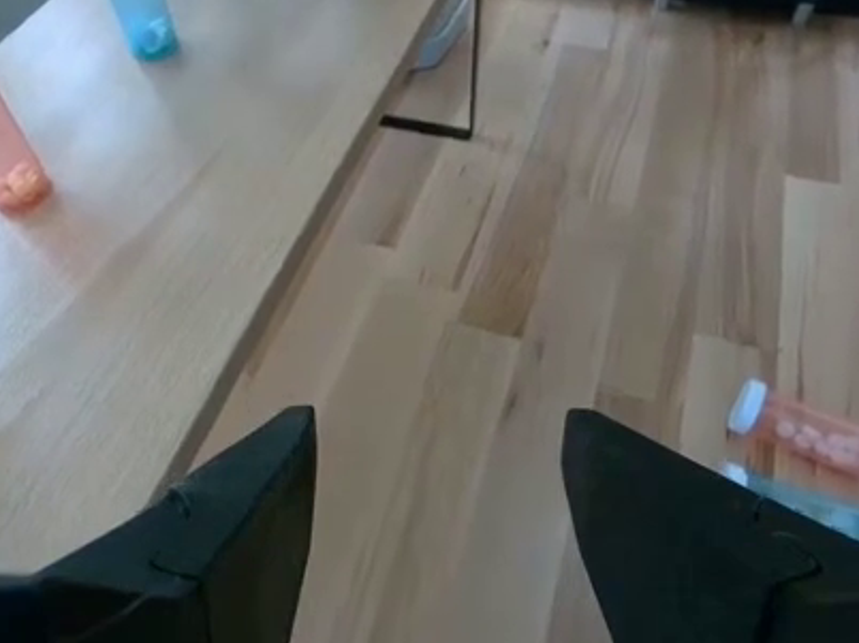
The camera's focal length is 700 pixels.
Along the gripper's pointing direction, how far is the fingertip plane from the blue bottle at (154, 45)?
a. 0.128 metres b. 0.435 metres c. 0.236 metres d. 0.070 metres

c

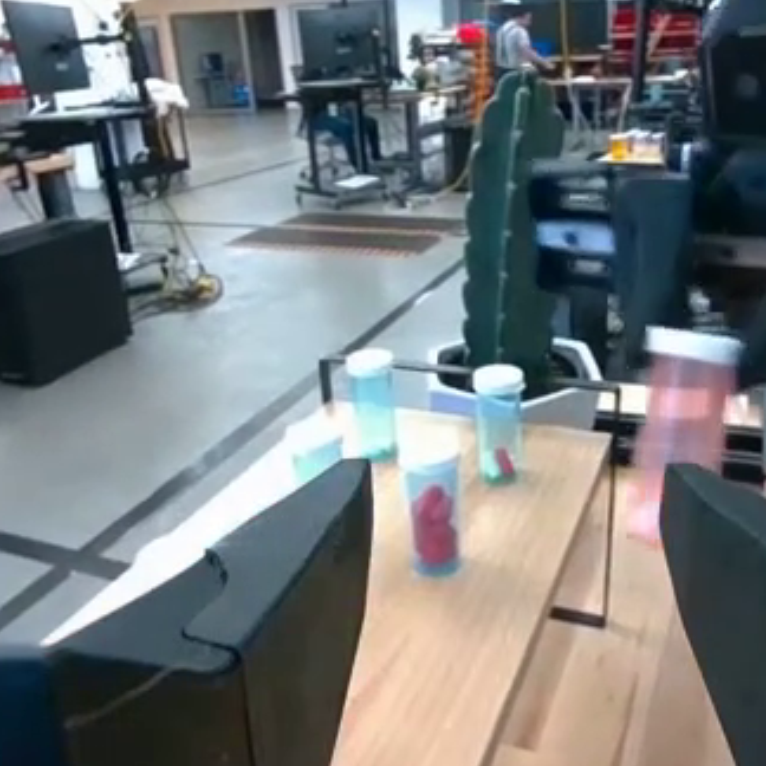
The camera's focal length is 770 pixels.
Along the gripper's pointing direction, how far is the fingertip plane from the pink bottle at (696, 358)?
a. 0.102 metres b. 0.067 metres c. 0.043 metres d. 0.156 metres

a

